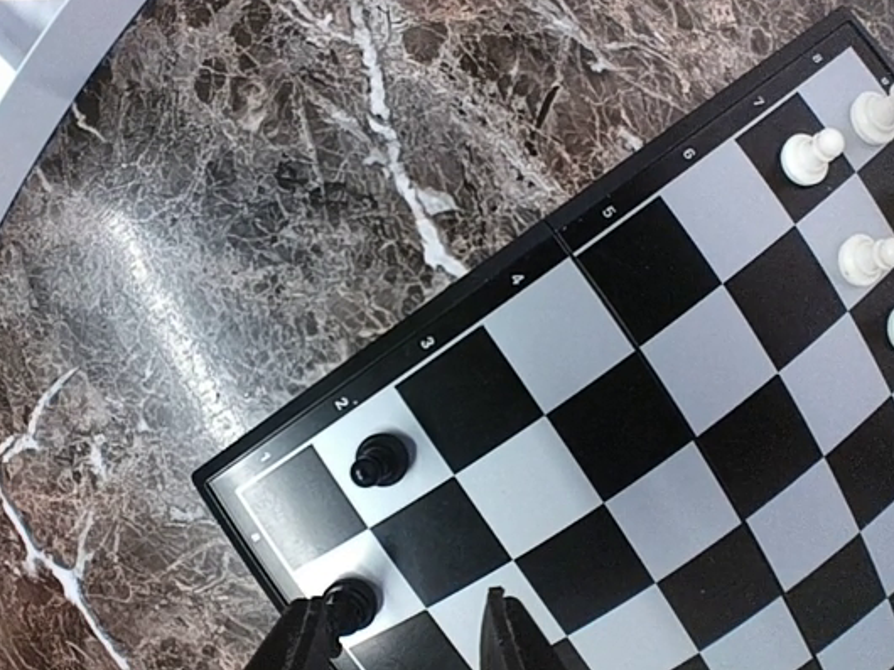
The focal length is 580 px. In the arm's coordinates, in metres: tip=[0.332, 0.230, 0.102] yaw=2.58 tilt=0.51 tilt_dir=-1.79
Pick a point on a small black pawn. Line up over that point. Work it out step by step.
Small black pawn: at (382, 459)
Going straight down, the gripper lands at: (450, 515)
Gap right in the image ≈ -0.018 m
Gap up in the image ≈ 0.018 m
Image right, in the arm's axes = (cos(yaw), sin(yaw)) = (cos(2.58), sin(2.58)) = (-0.846, 0.533)
Image up, in the arm's axes = (-sin(yaw), cos(yaw)) = (-0.533, -0.846)
Move = gap right * image right + gap up * image up = -0.018 * (-0.846, 0.533) + 0.018 * (-0.533, -0.846) = (0.006, -0.025) m
New position = tip + move = (0.332, 0.230) + (0.006, -0.025) = (0.338, 0.205) m
Length of the move = sqrt(0.006^2 + (-0.025)^2) = 0.026 m
Lined up to begin with (within 0.02 m)? 0.026 >= 0.02, so no
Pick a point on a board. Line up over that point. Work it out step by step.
Board: at (675, 443)
Going straight down, the gripper lands at: (450, 515)
Gap right in the image ≈ 0.065 m
Gap up in the image ≈ 0.022 m
Image right, in the arm's axes = (cos(yaw), sin(yaw)) = (cos(2.58), sin(2.58)) = (-0.846, 0.533)
Image up, in the arm's axes = (-sin(yaw), cos(yaw)) = (-0.533, -0.846)
Move = gap right * image right + gap up * image up = 0.065 * (-0.846, 0.533) + 0.022 * (-0.533, -0.846) = (-0.067, 0.016) m
New position = tip + move = (0.332, 0.230) + (-0.067, 0.016) = (0.265, 0.246) m
Length of the move = sqrt((-0.067)^2 + 0.016^2) = 0.069 m
Lined up to begin with (within 0.02 m)? 0.069 >= 0.02, so no
